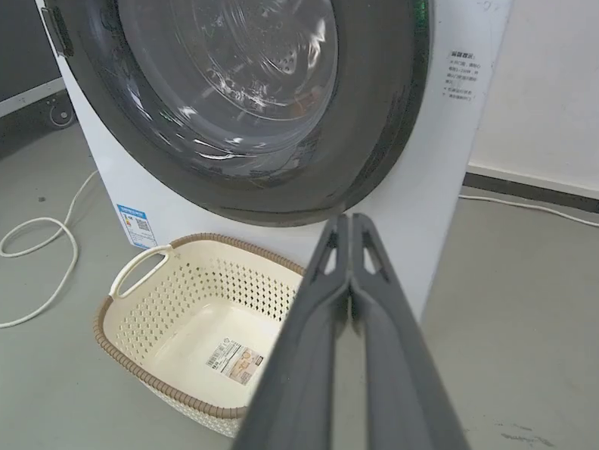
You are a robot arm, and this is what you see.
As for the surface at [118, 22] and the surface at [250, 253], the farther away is the surface at [250, 253].
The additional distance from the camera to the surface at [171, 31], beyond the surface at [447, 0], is 0.19 m.
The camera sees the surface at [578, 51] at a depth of 0.69 m.
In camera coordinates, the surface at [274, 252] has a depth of 0.64 m.
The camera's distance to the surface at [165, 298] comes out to 0.66 m.
